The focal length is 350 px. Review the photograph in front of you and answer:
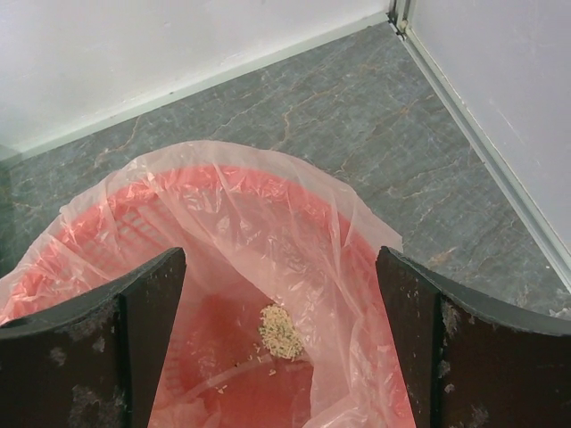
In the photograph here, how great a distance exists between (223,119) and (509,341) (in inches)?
19.98

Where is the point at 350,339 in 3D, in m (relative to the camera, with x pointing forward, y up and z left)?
(0.202, -0.073, -0.039)

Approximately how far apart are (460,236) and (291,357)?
9.42 inches

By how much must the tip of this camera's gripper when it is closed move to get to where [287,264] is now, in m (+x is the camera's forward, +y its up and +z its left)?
(0.102, -0.018, -0.005)

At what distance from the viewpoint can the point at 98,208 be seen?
0.765 ft

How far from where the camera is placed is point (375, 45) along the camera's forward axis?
1.741 feet

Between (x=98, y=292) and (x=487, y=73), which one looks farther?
(x=487, y=73)

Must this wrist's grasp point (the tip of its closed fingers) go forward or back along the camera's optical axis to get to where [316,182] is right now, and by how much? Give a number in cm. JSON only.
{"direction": "forward", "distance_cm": 6.7}

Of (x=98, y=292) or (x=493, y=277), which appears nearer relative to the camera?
(x=98, y=292)

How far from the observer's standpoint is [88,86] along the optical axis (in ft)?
1.70

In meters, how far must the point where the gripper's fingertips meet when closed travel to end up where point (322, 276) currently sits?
0.10

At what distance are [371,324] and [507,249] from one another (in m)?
0.29

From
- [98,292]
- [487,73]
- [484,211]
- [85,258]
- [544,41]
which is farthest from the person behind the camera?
[487,73]

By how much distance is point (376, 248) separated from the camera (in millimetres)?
195

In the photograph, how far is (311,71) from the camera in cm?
53.1

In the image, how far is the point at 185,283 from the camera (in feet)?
1.14

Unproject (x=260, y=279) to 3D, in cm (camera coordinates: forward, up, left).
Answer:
(25.6, -4.8, 1.7)

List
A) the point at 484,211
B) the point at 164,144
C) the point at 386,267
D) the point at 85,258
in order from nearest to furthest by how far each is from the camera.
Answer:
the point at 386,267 < the point at 85,258 < the point at 484,211 < the point at 164,144

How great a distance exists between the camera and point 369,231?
200 millimetres

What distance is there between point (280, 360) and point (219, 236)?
0.20 metres

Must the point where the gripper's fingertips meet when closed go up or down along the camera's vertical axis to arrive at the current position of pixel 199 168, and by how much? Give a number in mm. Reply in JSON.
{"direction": "up", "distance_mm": 48}

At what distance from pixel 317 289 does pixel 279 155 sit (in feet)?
0.32

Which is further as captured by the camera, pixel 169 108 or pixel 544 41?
pixel 169 108

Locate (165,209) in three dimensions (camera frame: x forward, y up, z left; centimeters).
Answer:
(24.6, 0.3, 8.3)

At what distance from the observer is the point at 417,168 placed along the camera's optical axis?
44.7cm

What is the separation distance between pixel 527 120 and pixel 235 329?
422mm

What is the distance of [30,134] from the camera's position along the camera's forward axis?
0.56 meters
